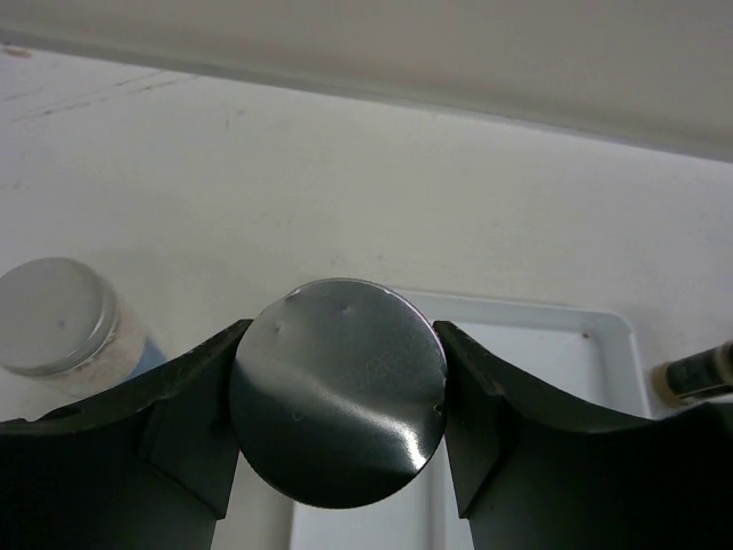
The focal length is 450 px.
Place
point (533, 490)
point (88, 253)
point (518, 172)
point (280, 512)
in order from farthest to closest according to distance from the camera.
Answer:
1. point (518, 172)
2. point (88, 253)
3. point (280, 512)
4. point (533, 490)

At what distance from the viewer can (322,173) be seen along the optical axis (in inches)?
17.83

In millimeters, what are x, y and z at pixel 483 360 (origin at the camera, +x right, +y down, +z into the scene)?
(29, 18, 104)

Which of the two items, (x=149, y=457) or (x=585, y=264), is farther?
(x=585, y=264)

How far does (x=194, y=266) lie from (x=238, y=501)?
19.5 centimetres

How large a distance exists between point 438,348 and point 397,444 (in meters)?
0.03

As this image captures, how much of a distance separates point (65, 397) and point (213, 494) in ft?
0.96

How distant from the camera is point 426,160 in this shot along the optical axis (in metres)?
0.48

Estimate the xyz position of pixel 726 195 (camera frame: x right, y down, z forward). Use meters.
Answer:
(0.432, -0.101, 0.518)

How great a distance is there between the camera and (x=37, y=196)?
0.40 metres

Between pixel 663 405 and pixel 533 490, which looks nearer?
pixel 533 490

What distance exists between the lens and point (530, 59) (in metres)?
0.47

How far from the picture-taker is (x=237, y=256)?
15.78 inches

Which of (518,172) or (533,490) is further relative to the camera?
(518,172)

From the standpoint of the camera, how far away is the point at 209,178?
1.421 ft

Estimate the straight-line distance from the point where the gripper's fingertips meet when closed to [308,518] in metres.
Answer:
0.23

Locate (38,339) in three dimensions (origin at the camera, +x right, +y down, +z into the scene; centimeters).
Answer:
(-14.8, 2.7, 20.4)

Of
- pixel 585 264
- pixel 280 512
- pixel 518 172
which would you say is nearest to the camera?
pixel 280 512

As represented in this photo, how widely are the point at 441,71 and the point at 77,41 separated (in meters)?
0.41

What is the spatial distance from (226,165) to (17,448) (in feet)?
1.40

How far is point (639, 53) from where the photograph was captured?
0.46 m

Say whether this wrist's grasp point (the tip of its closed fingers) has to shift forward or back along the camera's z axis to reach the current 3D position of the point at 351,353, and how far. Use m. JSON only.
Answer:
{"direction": "back", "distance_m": 0.035}

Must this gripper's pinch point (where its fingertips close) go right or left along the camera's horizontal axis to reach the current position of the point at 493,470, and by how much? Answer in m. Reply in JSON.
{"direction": "right", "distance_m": 0.030}

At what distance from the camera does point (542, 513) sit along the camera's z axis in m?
0.07

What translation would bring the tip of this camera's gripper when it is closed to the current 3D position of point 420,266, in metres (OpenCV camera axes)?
(0.064, -0.031, 0.272)

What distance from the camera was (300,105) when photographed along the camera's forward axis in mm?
490
